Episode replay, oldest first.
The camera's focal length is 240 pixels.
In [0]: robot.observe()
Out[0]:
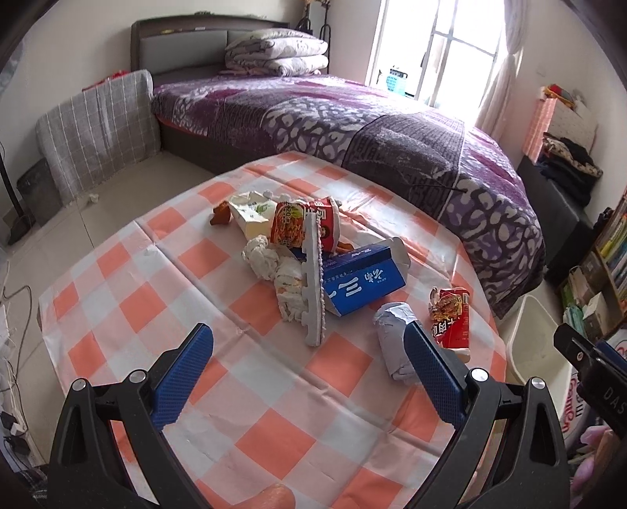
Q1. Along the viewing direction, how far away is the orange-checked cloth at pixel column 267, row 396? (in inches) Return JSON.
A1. {"answer_in": 8.2}

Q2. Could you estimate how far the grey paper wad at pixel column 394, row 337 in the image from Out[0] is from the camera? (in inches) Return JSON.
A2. {"answer_in": 9.0}

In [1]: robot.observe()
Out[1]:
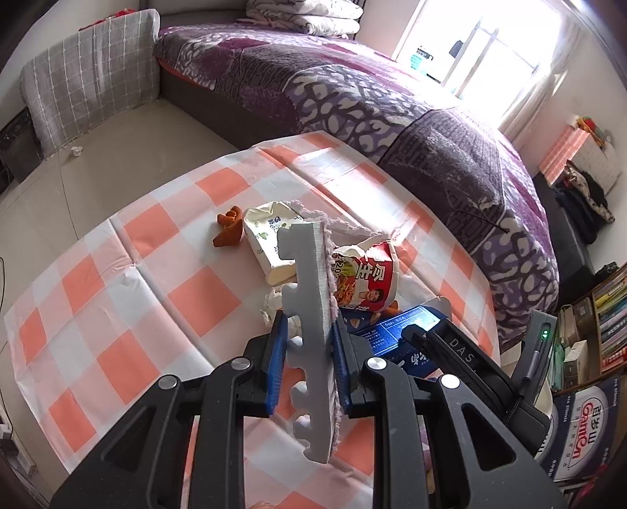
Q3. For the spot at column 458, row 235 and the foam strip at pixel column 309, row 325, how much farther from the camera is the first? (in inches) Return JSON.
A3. {"answer_in": 11.8}

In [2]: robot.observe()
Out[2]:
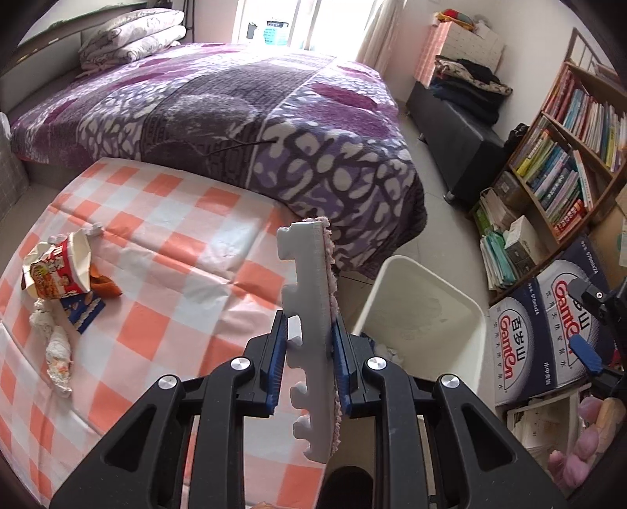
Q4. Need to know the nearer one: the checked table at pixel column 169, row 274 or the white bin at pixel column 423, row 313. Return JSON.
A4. {"answer": "checked table"}

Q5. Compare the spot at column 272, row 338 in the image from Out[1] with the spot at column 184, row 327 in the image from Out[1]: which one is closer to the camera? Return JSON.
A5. {"answer": "spot at column 272, row 338 in the image from Out[1]"}

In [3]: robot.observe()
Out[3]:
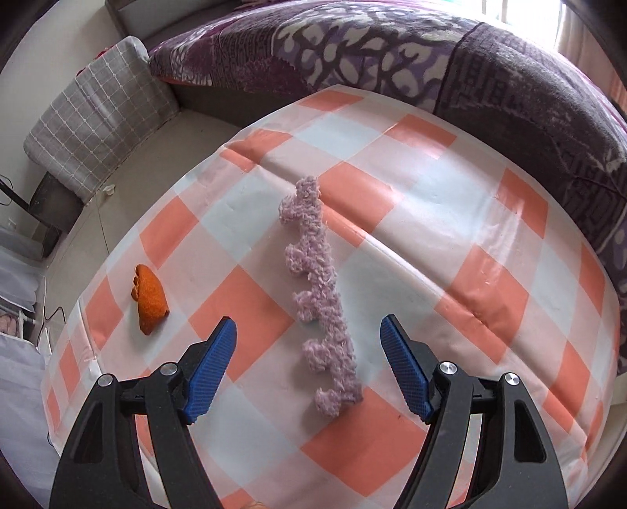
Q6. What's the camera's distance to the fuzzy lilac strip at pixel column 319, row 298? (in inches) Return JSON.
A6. {"answer_in": 5.1}

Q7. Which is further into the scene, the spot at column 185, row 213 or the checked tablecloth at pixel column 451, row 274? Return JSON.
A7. {"answer": "spot at column 185, row 213"}

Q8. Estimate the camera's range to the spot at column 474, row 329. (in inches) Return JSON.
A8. {"answer_in": 4.2}

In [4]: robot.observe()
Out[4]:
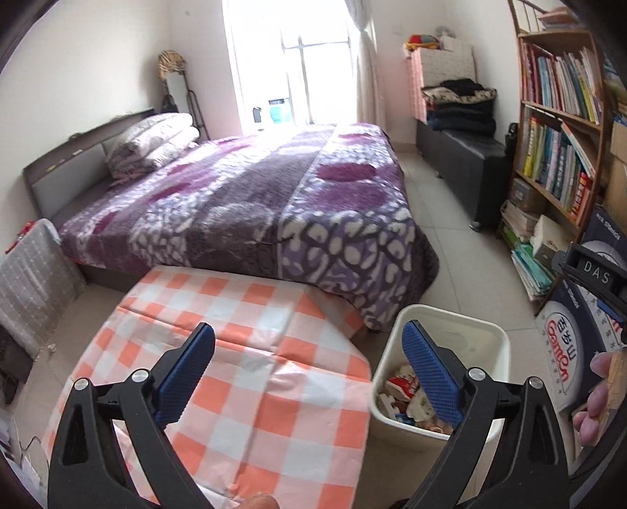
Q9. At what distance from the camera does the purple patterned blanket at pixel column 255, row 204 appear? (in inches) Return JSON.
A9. {"answer_in": 22.9}

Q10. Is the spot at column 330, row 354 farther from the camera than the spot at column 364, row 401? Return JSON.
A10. {"answer": true}

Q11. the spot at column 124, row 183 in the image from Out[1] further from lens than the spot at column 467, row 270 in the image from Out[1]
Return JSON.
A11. {"answer": true}

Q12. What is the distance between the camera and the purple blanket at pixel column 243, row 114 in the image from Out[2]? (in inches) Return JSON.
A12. {"answer_in": 14.0}

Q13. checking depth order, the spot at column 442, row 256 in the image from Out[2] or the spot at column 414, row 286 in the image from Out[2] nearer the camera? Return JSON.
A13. {"answer": "spot at column 414, row 286 in the image from Out[2]"}

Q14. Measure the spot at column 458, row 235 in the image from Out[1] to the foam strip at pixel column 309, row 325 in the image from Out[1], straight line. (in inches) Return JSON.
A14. {"answer_in": 16.8}

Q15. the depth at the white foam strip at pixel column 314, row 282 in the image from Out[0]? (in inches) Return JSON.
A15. {"answer_in": 9.8}

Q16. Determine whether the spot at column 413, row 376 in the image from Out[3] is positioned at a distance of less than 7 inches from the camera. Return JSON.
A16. {"answer": true}

